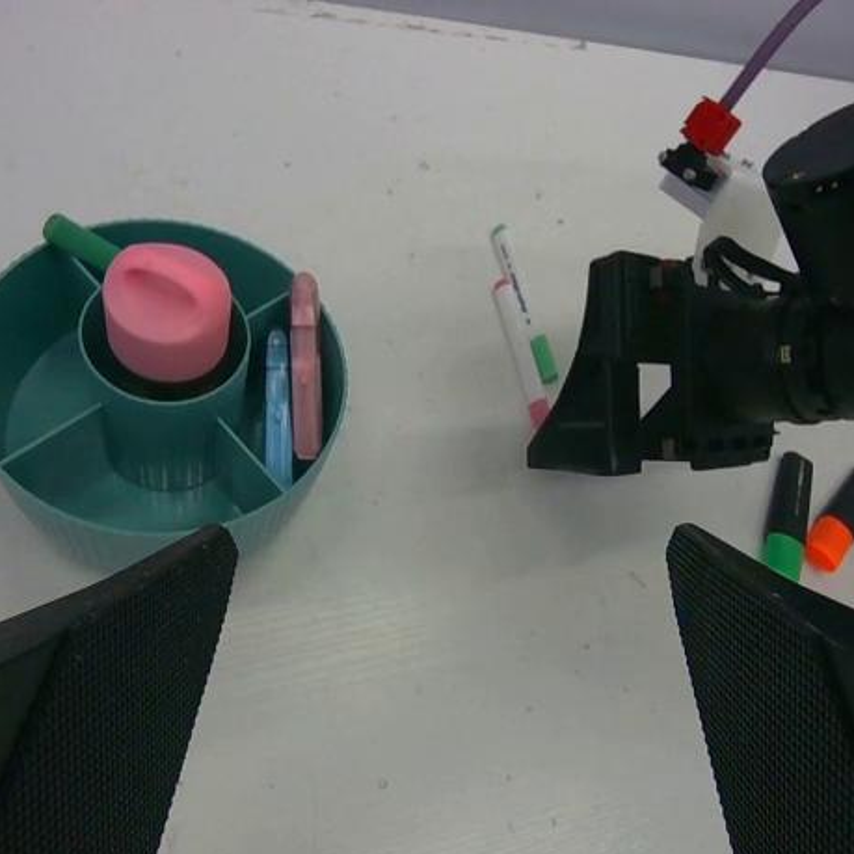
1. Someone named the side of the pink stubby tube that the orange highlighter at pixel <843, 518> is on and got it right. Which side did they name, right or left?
right
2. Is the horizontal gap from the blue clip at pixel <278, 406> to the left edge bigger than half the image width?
no
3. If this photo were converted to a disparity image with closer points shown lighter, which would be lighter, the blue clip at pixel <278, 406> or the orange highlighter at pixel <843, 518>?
the blue clip
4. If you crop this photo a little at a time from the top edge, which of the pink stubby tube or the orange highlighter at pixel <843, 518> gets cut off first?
the pink stubby tube
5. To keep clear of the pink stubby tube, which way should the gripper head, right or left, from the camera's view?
right
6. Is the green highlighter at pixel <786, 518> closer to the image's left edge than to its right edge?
no
